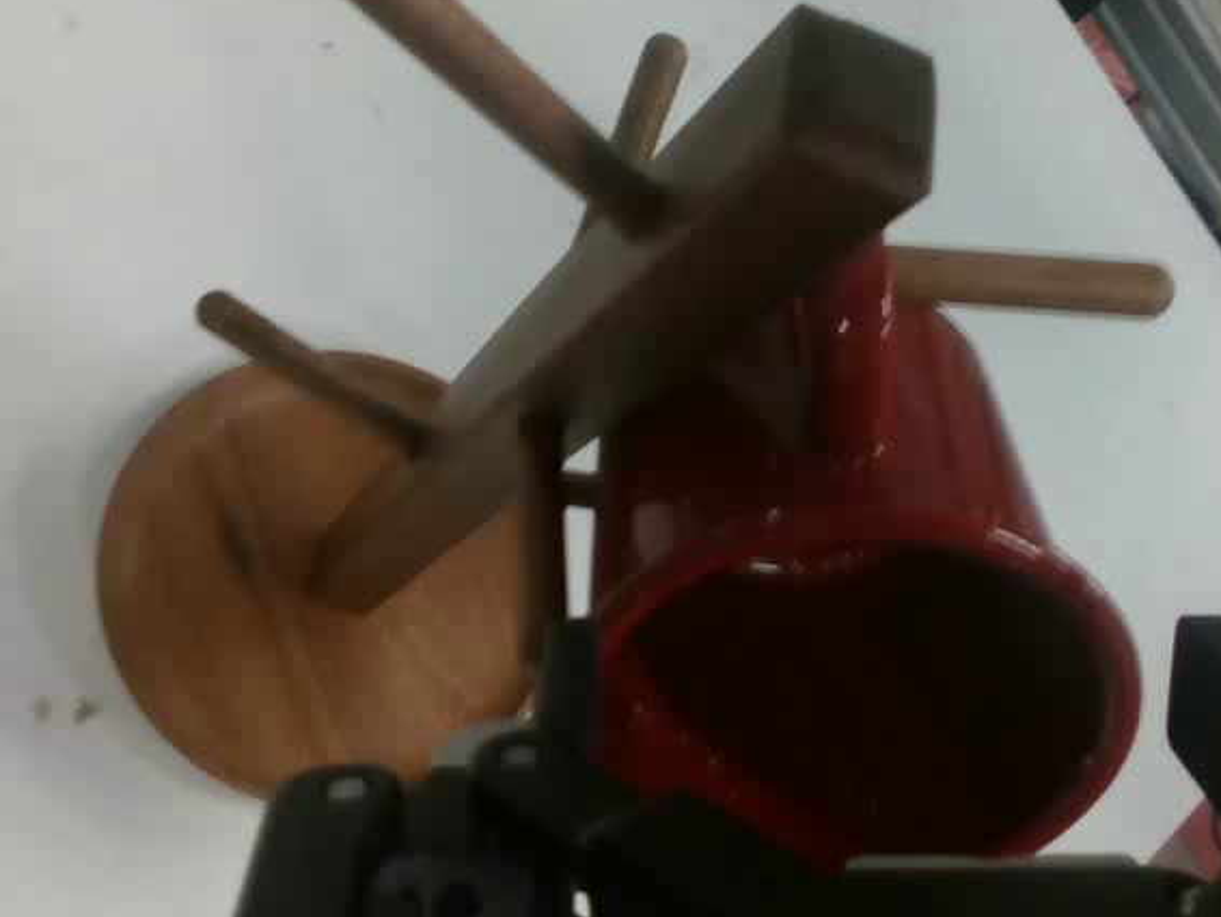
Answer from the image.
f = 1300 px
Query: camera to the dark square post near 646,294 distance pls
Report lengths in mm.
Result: around 209 millimeters
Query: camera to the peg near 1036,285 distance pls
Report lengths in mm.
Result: around 208 millimeters
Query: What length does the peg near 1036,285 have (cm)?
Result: around 4.3 centimeters
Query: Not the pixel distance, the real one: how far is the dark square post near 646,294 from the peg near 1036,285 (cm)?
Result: around 6.2 centimeters
